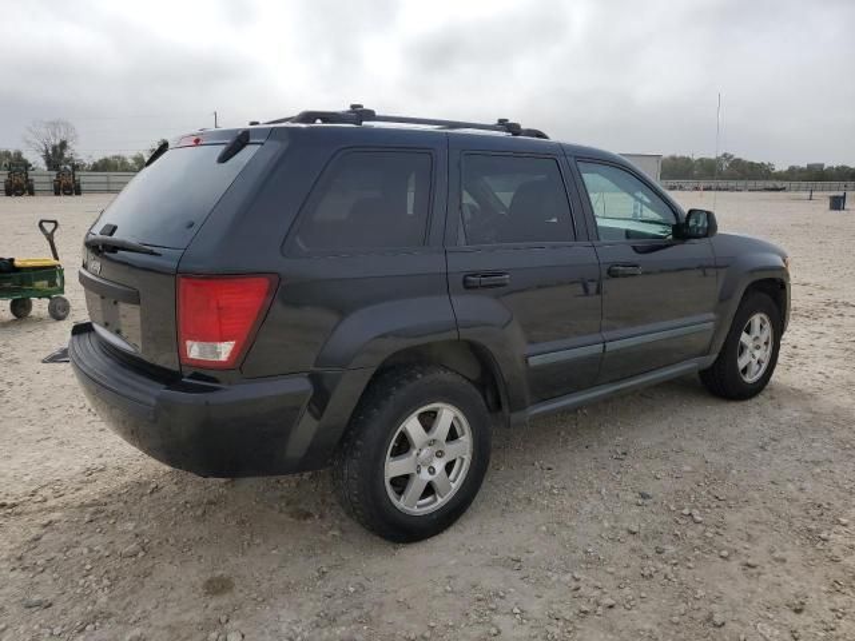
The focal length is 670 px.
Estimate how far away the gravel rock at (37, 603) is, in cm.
255.1
